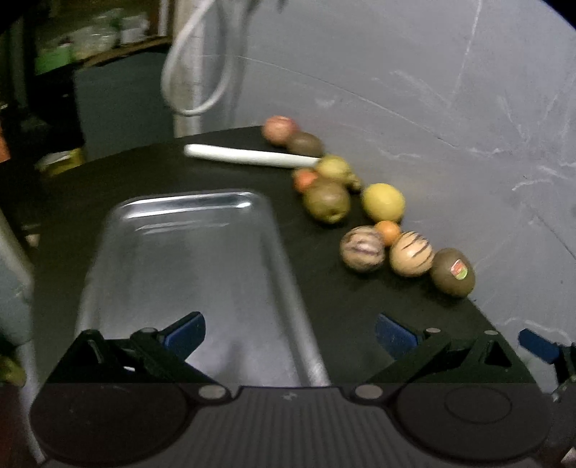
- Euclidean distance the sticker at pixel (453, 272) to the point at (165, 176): 15.9 inches.
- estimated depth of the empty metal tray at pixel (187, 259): 10.4 inches.
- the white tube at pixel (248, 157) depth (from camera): 15.5 inches.
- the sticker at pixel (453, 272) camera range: 10.1 inches.
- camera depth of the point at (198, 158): 15.8 inches.
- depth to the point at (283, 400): 2.2 inches.
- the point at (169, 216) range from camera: 11.9 inches.
